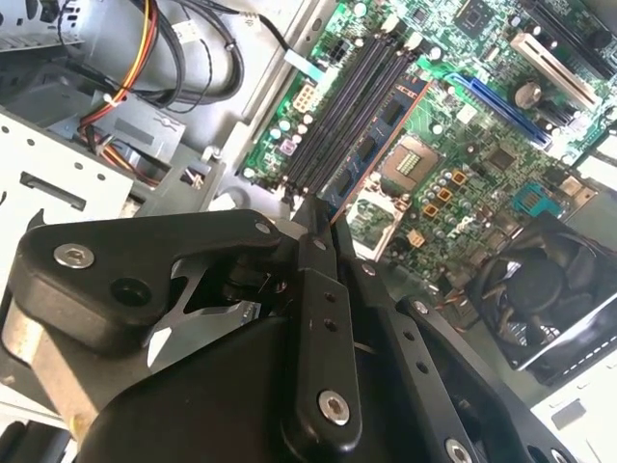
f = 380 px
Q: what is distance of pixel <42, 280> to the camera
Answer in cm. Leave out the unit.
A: 6.3
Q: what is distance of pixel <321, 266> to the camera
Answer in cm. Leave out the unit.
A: 10.7
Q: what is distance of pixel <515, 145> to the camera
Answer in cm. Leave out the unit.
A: 32.4
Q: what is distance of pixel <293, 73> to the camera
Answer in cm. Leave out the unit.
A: 29.4
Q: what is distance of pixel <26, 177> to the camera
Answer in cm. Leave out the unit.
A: 17.0
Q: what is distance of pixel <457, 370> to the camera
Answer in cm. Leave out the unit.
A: 9.6
